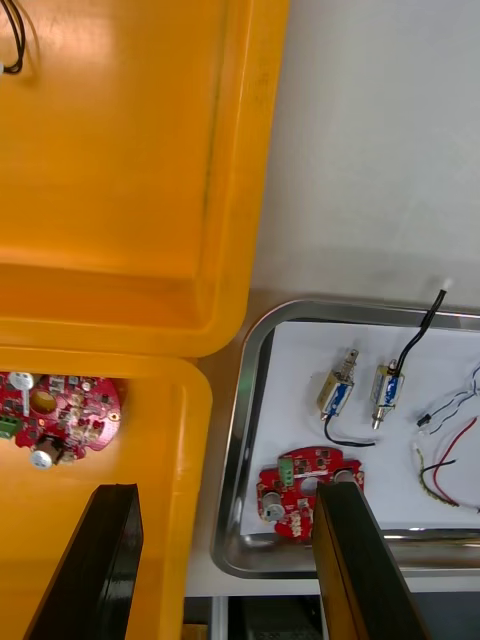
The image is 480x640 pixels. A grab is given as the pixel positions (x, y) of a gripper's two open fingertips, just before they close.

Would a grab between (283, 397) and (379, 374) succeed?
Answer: No

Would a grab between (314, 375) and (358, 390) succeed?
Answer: Yes

